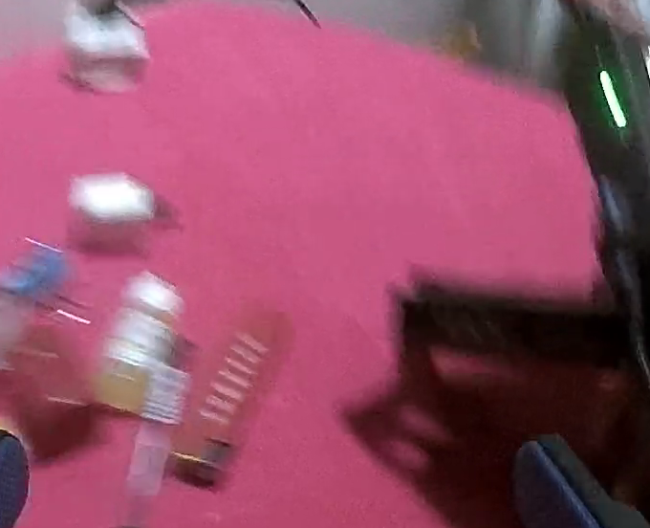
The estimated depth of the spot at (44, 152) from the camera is 33.9 centimetres.
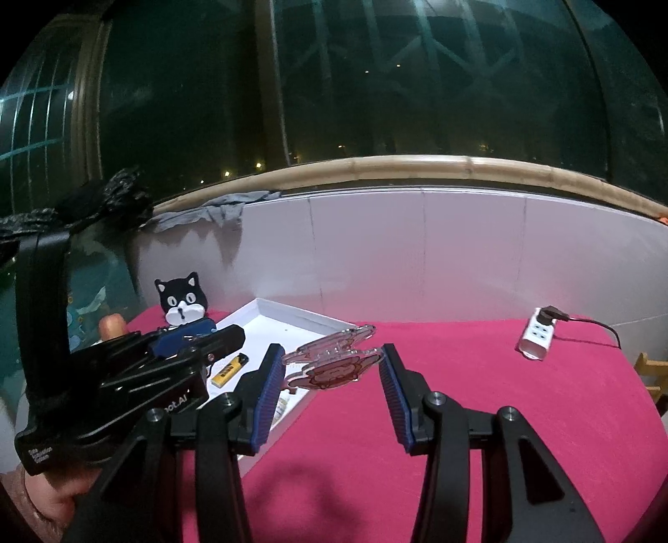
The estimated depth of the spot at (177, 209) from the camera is 52.0 centimetres.
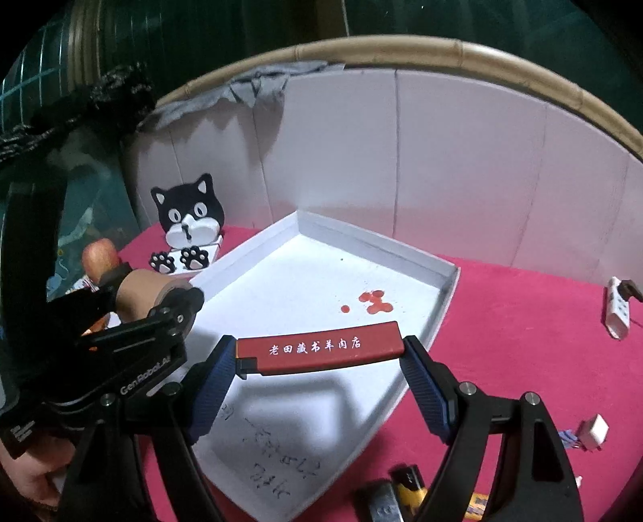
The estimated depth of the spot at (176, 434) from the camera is 4.9 centimetres.
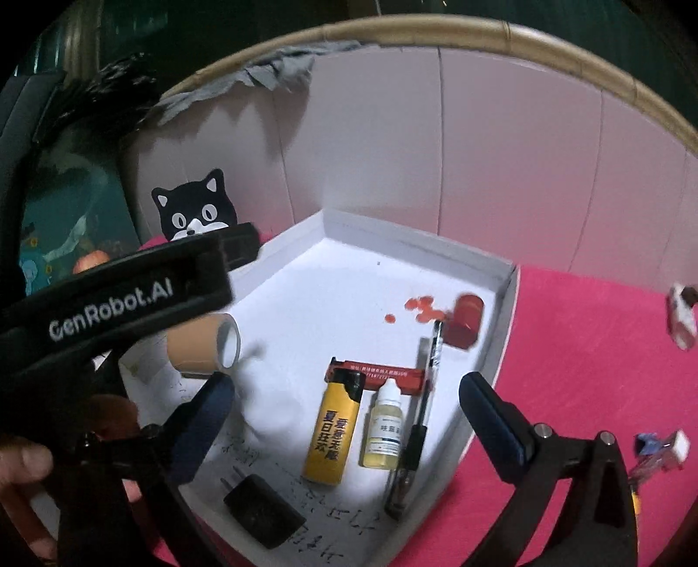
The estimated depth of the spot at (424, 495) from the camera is 11.4 centimetres.
